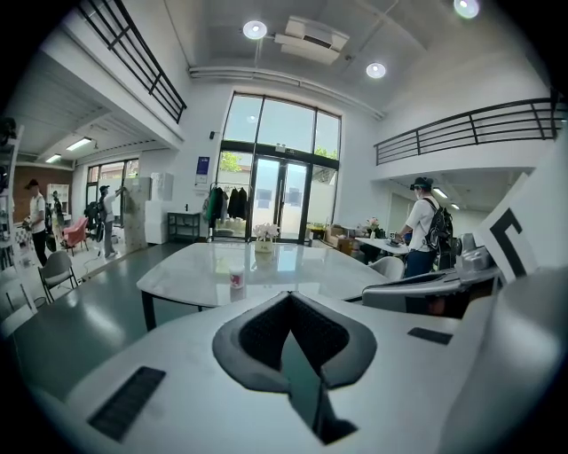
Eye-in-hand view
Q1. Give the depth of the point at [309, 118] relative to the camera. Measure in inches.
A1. 137.0in from the camera.

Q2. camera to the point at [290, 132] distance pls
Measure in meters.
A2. I'd say 3.433m.

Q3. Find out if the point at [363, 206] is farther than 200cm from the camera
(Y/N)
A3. Y.

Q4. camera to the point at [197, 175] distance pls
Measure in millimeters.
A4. The depth is 2784mm.

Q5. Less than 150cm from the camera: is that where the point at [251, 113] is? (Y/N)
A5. N.

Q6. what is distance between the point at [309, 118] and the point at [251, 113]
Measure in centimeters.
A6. Roughly 174.4cm in a straight line.

